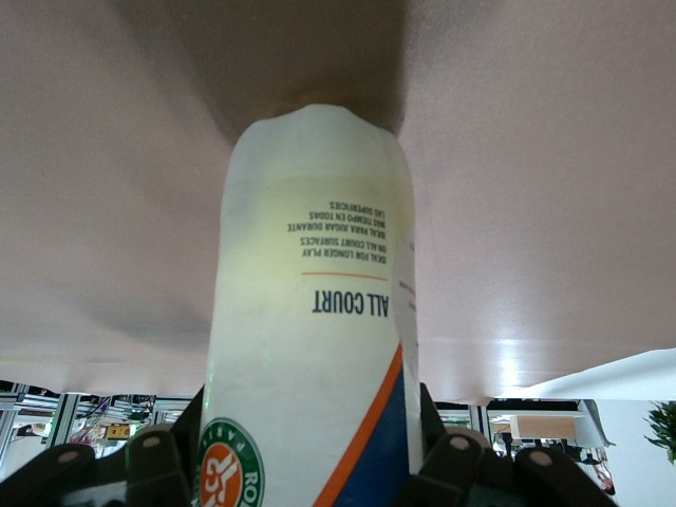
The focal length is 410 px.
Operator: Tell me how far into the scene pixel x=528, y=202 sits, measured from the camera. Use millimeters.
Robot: Its depth is about 212 millimeters.
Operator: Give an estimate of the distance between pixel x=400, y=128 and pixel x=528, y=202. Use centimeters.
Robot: Straight line: 9.0 centimeters.
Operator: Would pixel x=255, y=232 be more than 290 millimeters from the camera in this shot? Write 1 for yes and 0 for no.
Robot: 0
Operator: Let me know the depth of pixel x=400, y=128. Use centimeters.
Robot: Roughly 16.4 centimeters.
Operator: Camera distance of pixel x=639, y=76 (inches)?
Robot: 5.5 inches from the camera.
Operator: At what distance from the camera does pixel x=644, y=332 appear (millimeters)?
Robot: Looks like 446 millimeters.
